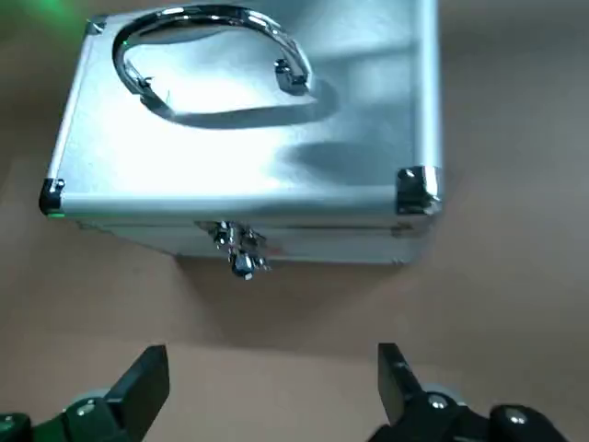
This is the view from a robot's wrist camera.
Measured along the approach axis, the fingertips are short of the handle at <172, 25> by 2 inches.
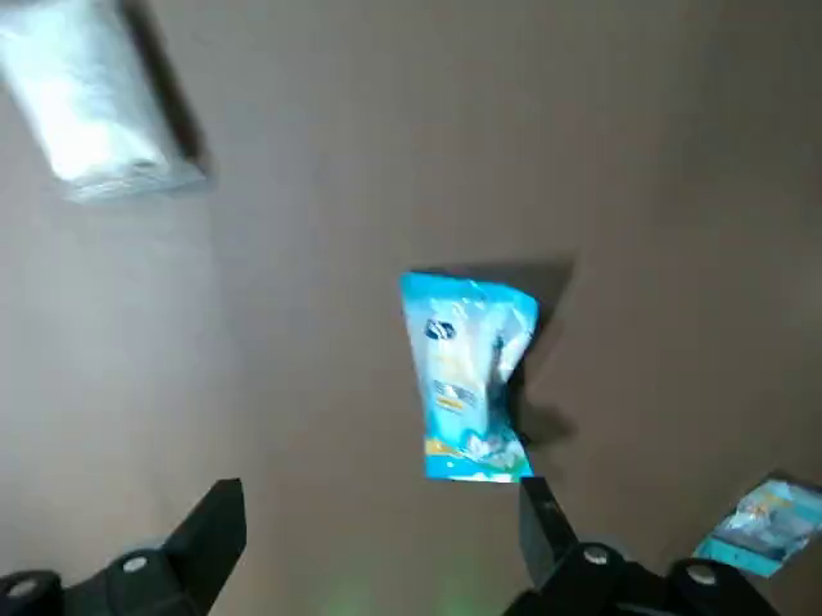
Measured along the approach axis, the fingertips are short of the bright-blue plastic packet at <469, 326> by 7 inches.
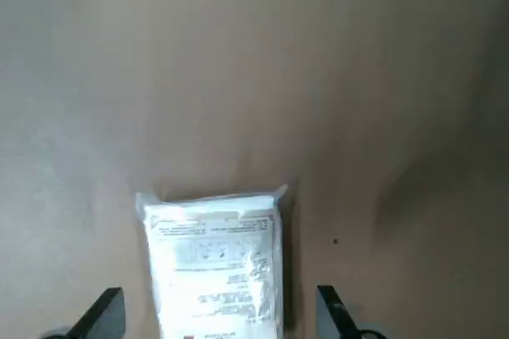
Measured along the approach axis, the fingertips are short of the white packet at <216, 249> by 1 inch.
